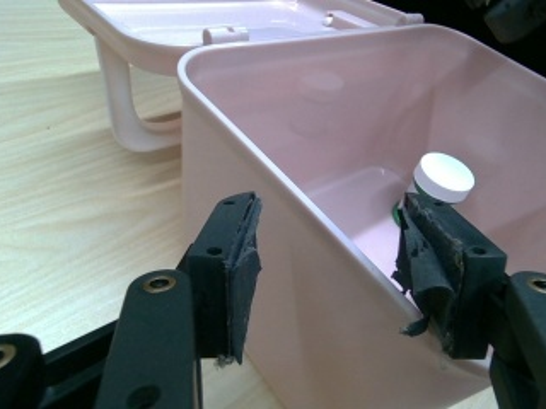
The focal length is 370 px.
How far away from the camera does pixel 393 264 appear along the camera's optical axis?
0.259 meters

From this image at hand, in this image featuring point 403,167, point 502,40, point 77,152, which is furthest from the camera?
point 403,167

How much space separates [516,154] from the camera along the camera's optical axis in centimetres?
24.5

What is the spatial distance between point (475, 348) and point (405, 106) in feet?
0.828

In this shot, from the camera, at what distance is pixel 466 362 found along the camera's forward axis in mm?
74

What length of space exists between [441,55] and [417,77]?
0.022 m

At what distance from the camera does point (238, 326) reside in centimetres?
7.8

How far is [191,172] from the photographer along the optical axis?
0.558ft

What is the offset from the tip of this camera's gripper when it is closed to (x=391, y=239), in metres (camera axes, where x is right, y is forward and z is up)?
(0.073, 0.165, -0.020)

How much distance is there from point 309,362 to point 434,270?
87 millimetres

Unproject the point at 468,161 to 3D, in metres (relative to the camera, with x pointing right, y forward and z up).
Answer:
(0.150, 0.273, 0.033)

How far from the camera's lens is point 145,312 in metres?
0.063

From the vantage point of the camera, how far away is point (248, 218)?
8.9 cm

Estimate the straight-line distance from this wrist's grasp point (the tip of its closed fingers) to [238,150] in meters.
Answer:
0.036

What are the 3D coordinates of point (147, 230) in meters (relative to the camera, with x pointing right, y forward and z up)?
(-0.080, 0.242, -0.017)

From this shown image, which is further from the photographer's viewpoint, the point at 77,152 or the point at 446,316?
the point at 77,152

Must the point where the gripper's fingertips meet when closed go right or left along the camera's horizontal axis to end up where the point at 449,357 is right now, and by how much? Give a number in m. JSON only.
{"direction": "right", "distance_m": 0.018}

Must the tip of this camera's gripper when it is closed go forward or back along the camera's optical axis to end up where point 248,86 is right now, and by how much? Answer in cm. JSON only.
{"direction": "forward", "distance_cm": 7.7}

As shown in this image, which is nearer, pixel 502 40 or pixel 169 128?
pixel 502 40

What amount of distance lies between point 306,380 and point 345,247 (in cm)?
8.1

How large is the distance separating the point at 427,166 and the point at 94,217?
22.4 cm

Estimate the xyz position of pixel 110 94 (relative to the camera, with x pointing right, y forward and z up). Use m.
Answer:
(-0.101, 0.236, 0.069)

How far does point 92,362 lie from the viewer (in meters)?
0.067

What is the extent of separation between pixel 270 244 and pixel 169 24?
22.2cm

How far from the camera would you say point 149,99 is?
1.118ft

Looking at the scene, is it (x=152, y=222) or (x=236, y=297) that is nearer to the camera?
(x=236, y=297)

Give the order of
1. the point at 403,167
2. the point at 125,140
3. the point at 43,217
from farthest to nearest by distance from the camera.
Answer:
the point at 403,167
the point at 125,140
the point at 43,217
